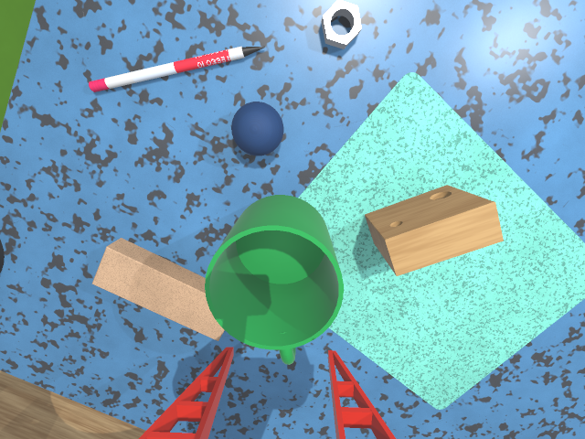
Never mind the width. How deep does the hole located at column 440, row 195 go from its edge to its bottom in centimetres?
0.5
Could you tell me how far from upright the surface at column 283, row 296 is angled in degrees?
0
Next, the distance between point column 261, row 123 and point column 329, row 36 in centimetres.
8.2
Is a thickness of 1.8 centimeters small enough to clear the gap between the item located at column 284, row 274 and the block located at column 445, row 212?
yes
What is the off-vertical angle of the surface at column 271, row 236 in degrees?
90
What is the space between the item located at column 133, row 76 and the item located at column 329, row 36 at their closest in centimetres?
4.5
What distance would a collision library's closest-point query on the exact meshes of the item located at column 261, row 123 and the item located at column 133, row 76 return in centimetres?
3.6
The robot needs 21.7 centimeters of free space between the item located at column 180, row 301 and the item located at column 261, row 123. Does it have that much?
no
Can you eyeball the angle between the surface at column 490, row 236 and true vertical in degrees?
90
